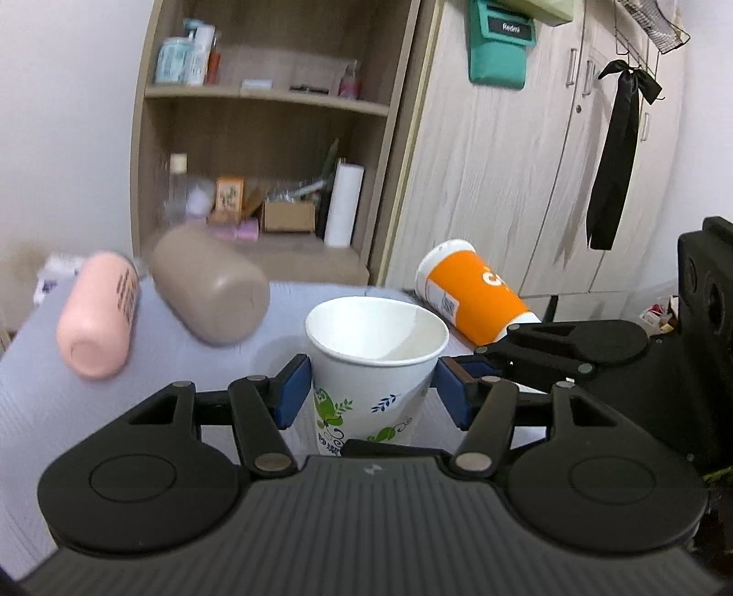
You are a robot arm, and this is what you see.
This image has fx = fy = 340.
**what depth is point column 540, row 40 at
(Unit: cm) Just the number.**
52.0

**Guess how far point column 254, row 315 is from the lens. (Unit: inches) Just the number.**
10.3

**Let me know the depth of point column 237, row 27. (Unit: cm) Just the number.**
61.6

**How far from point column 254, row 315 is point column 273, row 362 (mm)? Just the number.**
41

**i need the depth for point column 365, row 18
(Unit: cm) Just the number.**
68.4

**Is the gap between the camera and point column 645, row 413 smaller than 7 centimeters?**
No.

